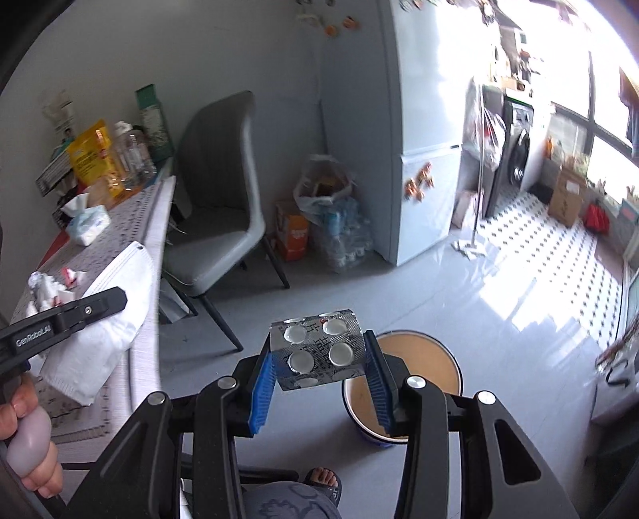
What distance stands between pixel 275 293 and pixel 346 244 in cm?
41.4

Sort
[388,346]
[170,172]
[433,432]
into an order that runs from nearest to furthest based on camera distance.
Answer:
[433,432]
[388,346]
[170,172]

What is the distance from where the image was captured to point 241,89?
0.82m

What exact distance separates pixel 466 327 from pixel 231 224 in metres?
1.04

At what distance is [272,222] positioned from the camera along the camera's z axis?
135.0cm

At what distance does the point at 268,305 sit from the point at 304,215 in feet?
1.51

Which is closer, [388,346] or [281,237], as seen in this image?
[388,346]

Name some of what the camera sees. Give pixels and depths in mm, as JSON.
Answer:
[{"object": "orange box", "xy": [294, 236], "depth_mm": 1220}, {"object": "silver pill blister pack", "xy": [320, 351], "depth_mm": 98}, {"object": "fridge", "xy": [427, 140], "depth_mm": 798}, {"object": "grey chair", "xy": [216, 200], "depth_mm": 958}]

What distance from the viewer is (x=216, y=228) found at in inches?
34.02

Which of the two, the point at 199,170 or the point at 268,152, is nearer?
the point at 199,170

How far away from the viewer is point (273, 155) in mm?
1103

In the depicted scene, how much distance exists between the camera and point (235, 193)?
847 millimetres

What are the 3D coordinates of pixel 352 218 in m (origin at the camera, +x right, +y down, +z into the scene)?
(0.151, -0.253, 1.085)

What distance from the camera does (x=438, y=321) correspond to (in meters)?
0.95

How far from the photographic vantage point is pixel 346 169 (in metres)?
1.12

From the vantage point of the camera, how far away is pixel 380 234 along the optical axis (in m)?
1.16

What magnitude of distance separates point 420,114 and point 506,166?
92.8 cm

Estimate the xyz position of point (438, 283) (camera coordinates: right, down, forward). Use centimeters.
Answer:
(57.5, 4.4, 109.0)
